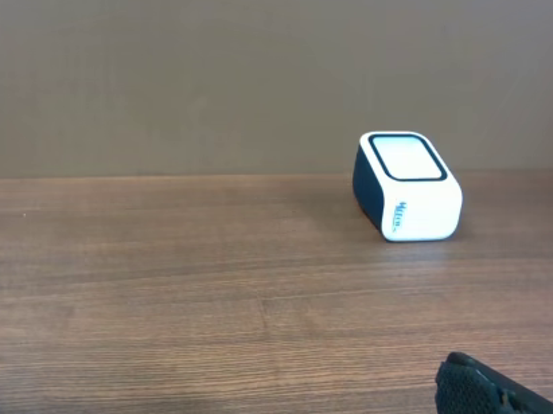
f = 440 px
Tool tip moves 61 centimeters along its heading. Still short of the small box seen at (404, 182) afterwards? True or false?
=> False
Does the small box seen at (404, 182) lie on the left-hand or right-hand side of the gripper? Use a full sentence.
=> Relative to the gripper, the small box seen at (404, 182) is on the right.
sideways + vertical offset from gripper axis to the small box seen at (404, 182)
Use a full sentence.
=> The sideways and vertical offset from the gripper's axis to the small box seen at (404, 182) is 20.0 centimeters right and 9.0 centimeters down.
